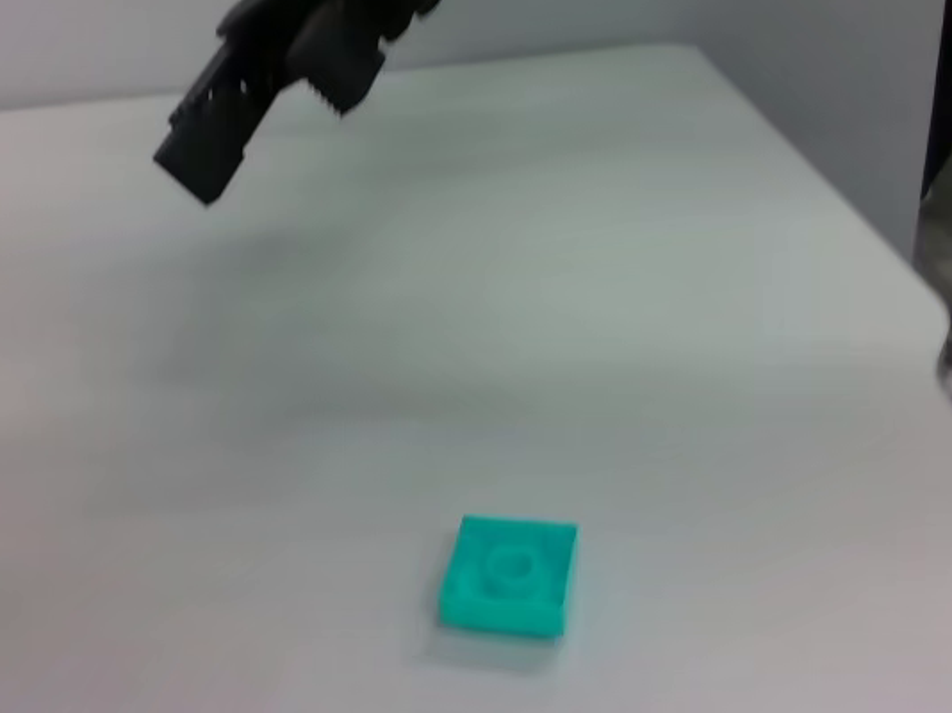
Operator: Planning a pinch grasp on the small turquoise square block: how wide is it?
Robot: 3.0 centimeters.
